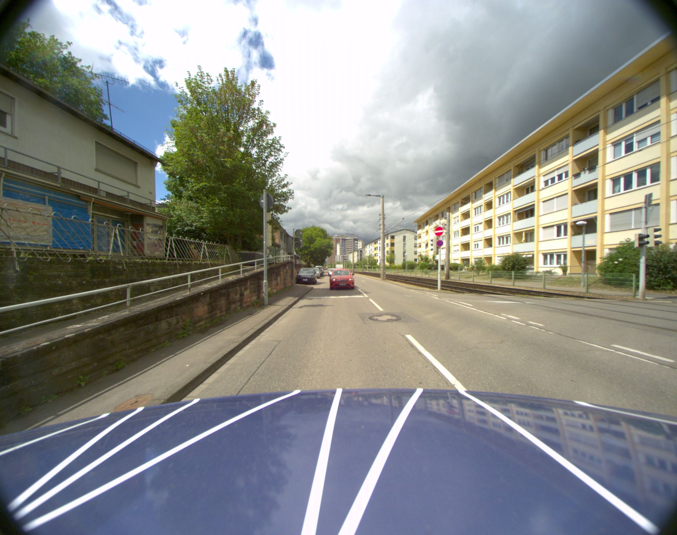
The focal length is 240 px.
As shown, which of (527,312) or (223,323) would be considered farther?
(527,312)

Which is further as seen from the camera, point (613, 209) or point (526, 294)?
point (613, 209)

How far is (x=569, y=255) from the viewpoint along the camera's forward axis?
68.6ft

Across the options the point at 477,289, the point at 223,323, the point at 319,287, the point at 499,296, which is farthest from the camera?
the point at 319,287

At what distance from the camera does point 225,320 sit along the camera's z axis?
6.77 metres

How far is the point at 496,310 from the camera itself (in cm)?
837

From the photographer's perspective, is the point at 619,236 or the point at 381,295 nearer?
the point at 381,295

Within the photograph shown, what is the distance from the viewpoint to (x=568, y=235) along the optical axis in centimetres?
2091

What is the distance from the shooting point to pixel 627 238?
1669cm

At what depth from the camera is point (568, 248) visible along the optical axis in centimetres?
2097

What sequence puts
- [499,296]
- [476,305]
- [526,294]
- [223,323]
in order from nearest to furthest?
1. [223,323]
2. [476,305]
3. [499,296]
4. [526,294]

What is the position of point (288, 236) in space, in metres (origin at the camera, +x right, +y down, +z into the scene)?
(-10.30, -6.72, 47.75)

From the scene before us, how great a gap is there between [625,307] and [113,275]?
16365 millimetres

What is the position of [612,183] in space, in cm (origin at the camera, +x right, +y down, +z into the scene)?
(2050, -649, 1787)

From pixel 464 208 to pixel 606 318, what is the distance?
38.4m

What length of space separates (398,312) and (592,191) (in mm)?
24317

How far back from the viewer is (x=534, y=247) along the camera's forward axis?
82.0ft

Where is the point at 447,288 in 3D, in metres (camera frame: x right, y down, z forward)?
(8.30, 1.40, 18.36)

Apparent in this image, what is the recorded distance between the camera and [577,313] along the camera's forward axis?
25.5ft

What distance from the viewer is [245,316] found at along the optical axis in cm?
754

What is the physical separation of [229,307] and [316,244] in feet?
121

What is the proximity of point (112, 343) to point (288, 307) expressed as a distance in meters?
6.13

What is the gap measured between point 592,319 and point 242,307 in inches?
415
